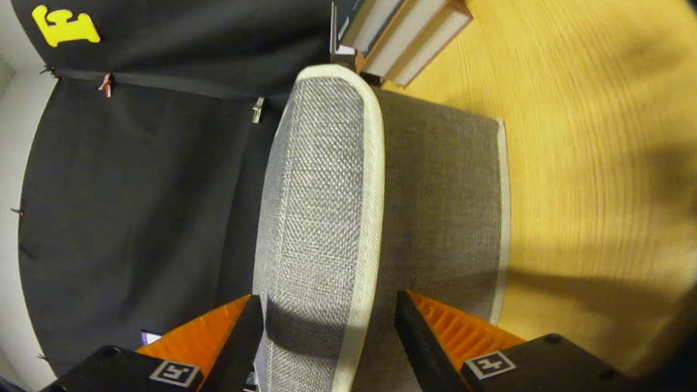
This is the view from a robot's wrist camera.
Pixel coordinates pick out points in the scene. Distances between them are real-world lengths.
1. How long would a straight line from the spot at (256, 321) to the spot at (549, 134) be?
23.7 cm
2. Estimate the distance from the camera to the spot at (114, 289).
87.8 cm
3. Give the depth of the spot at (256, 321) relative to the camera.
12.7 cm
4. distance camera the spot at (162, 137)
100.7 cm
